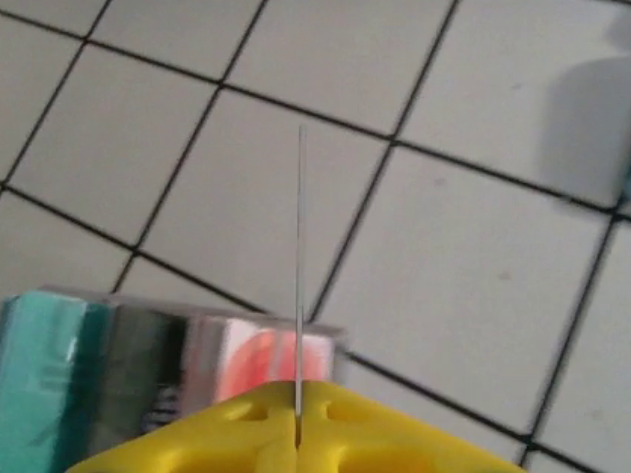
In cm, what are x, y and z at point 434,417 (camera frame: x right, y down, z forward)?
(4.8, 7.4, 25.2)

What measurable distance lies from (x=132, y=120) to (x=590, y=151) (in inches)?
9.12

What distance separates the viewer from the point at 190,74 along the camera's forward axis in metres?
0.32

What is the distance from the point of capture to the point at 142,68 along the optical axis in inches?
13.05

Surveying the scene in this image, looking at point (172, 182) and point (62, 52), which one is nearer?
point (172, 182)

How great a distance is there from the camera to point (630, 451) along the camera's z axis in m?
0.23

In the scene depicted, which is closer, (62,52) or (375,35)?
(375,35)

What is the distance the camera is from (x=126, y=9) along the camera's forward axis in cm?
34.6

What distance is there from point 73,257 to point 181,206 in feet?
0.22

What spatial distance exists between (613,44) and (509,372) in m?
0.15

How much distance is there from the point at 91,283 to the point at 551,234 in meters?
0.22

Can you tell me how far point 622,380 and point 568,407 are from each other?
0.076 feet

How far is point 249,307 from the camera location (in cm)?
28.2

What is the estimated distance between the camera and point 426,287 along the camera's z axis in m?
0.27

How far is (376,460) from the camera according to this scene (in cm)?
7.3

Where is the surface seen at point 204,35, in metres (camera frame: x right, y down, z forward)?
(-0.063, -0.113, 0.327)

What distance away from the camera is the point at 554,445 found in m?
0.24

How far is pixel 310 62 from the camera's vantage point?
0.31 metres

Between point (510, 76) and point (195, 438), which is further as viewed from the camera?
point (510, 76)

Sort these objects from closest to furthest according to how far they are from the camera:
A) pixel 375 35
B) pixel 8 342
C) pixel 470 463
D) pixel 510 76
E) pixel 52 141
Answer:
pixel 470 463 < pixel 8 342 < pixel 510 76 < pixel 375 35 < pixel 52 141

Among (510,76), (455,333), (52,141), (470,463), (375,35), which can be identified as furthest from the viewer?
(52,141)

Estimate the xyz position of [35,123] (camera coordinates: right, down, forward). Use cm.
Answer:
(-16.6, -6.7, 34.0)

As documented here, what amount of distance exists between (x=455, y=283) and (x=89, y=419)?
158 mm
